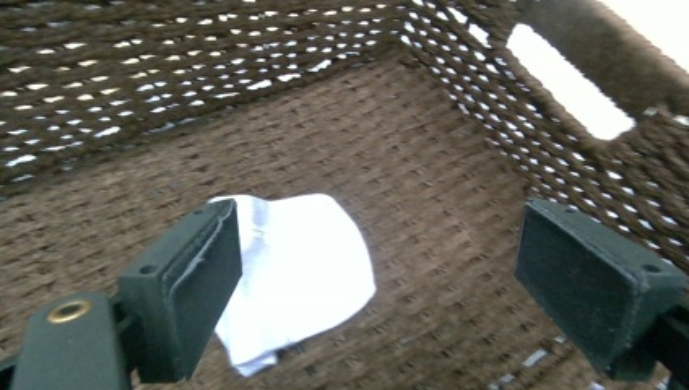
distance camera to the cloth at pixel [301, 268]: 20 cm
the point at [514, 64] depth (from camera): 21 cm
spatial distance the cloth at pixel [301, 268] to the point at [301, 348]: 4 cm
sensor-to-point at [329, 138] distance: 25 cm
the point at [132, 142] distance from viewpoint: 23 cm
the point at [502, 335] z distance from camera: 20 cm
